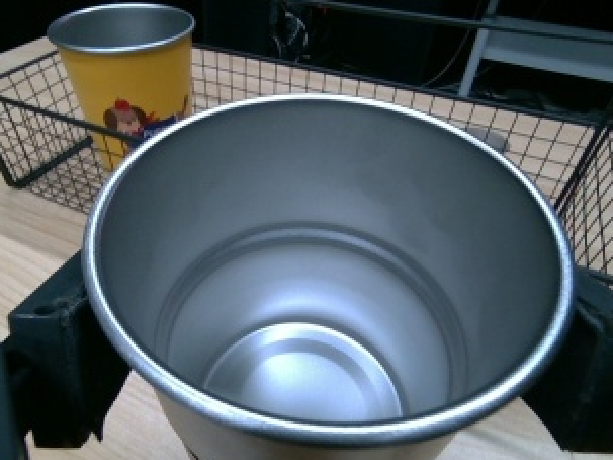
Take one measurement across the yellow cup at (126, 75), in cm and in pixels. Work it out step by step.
Physical span ≈ 7.3 cm
Opposite edges: (77, 97), (190, 47)
Span in the image = √((190 - 77)² + (97 - 47)²) = 124 px
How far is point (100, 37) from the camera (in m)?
0.292
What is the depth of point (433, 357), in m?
0.097
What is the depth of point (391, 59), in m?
1.627
